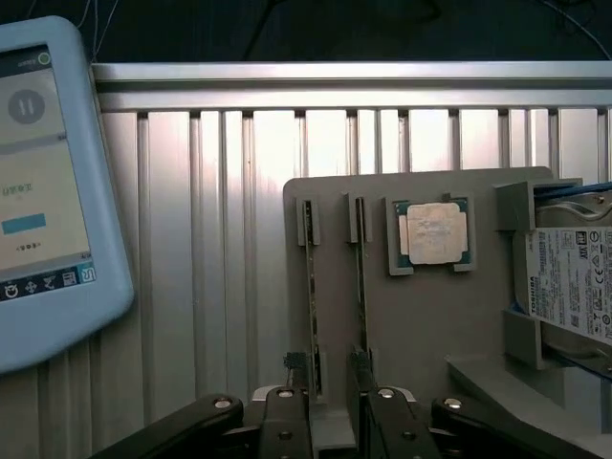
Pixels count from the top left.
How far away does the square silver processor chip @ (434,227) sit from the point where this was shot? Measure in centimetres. 26.9
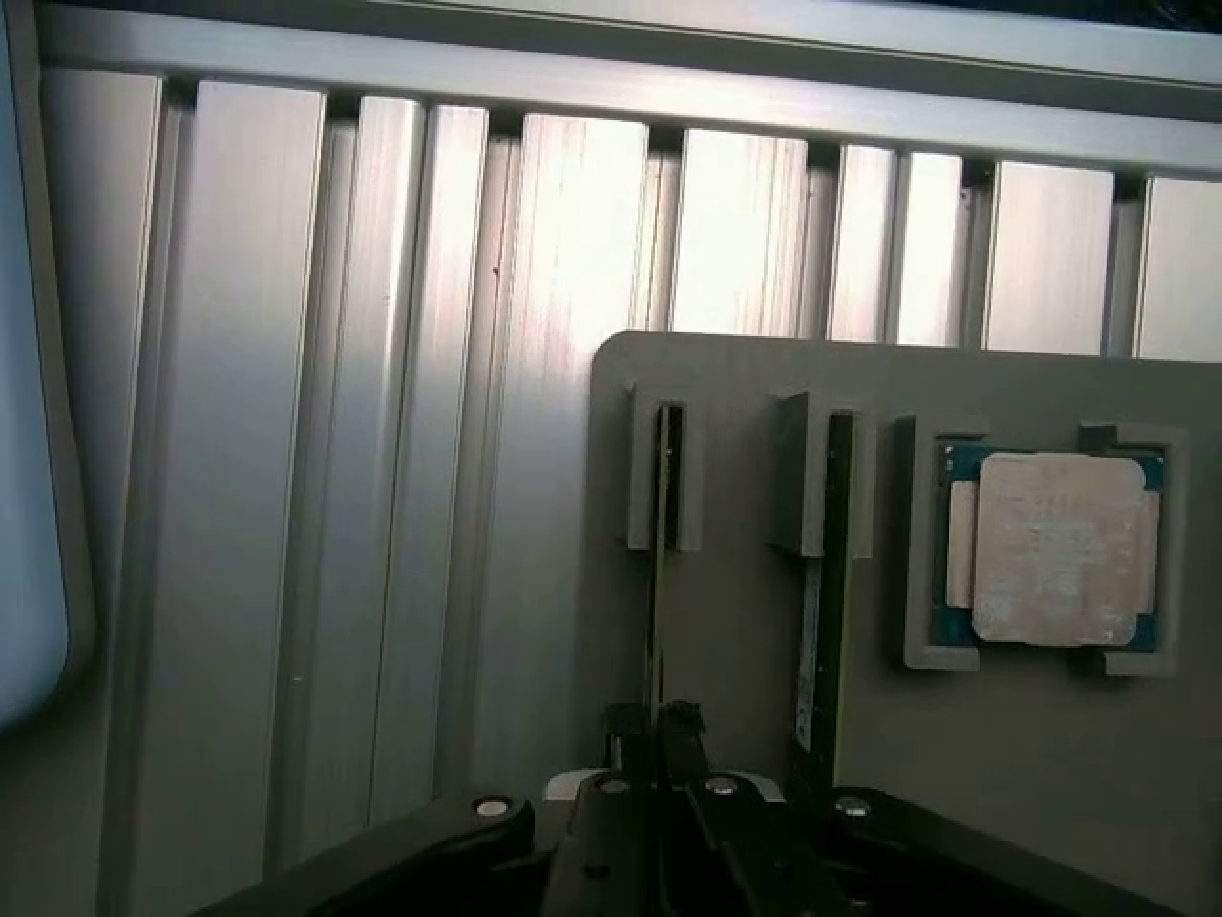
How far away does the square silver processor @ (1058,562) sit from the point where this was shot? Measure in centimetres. 16.8
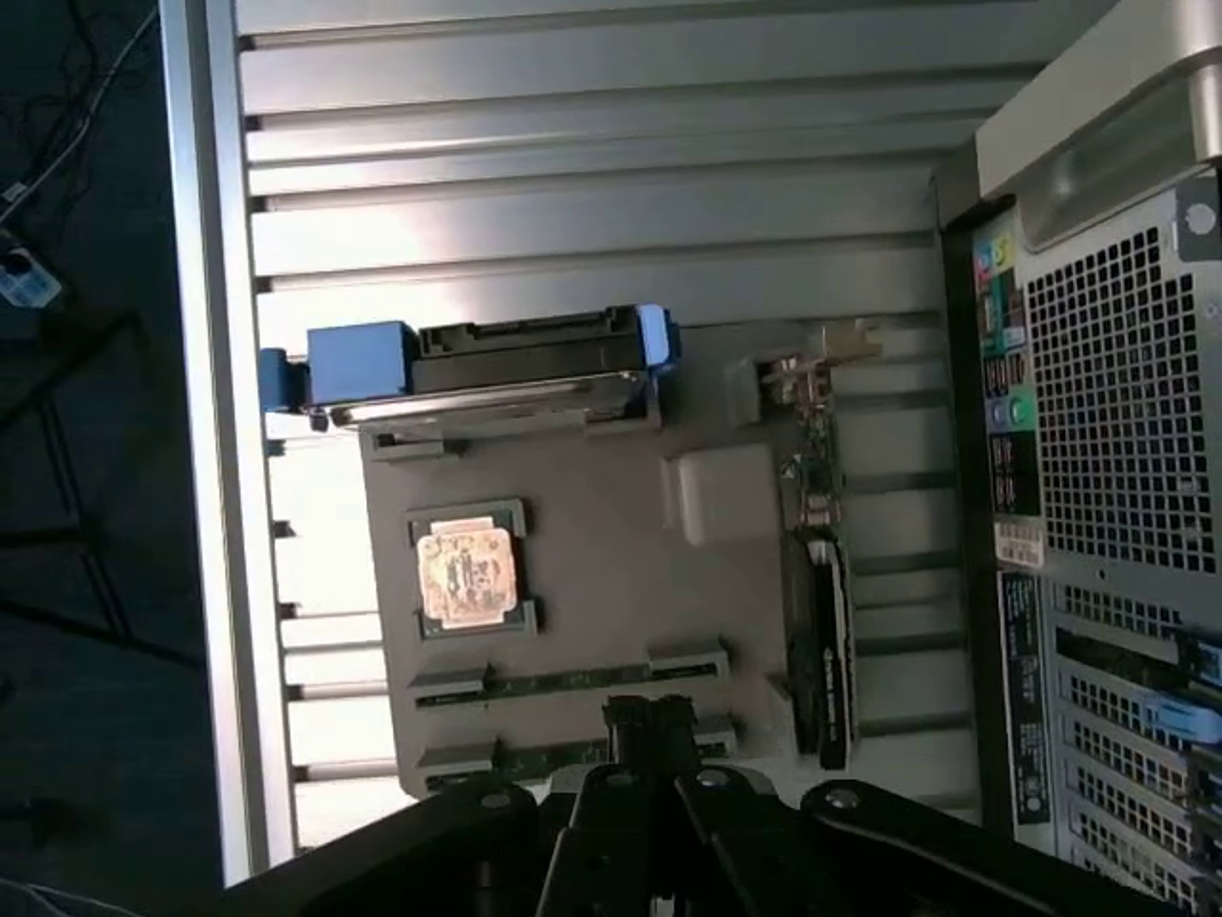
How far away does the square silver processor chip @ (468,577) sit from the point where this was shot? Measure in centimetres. 34.3
